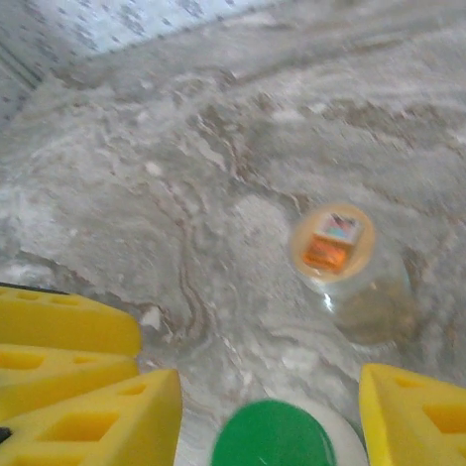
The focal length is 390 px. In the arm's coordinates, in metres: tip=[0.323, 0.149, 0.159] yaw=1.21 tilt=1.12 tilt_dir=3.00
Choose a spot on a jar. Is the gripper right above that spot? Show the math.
Jar: at (337, 243)
Going straight down, the gripper lands at: (321, 415)
Error right in the picture ≈ 0.012 m
Error up in the picture ≈ 0.065 m
Picture right, in the arm's axes = (cos(yaw), sin(yaw)) = (cos(1.21), sin(1.21)) = (0.353, 0.936)
Picture up, in the arm's axes = (-sin(yaw), cos(yaw)) = (-0.936, 0.353)
Move = error right · picture right + error up · picture up = 0.012 · (0.353, 0.936) + 0.065 · (-0.936, 0.353) = (-0.057, 0.034) m
Goal = tip + move = (0.323, 0.149) + (-0.057, 0.034) = (0.266, 0.183) m
Distance to move = √((-0.057)² + 0.034²) = 0.066 m
Lined up (within 0.02 m)? 0.066 ≥ 0.02, so no
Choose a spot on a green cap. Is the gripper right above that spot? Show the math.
Green cap: at (274, 445)
Going straight down, the gripper lands at: (321, 415)
Error right in the picture ≈ -0.015 m
Error up in the picture ≈ -0.009 m
Picture right, in the arm's axes = (cos(yaw), sin(yaw)) = (cos(1.21), sin(1.21)) = (0.353, 0.936)
Picture up, in the arm's axes = (-sin(yaw), cos(yaw)) = (-0.936, 0.353)
Move = error right · picture right + error up · picture up = -0.015 · (0.353, 0.936) + (-0.009) · (-0.936, 0.353) = (0.003, -0.017) m
Goal = tip + move = (0.323, 0.149) + (0.003, -0.017) = (0.326, 0.132) m
Distance to move = √(0.003² + (-0.017)²) = 0.017 m
Lined up (within 0.02 m)? 0.017 < 0.02, so yes
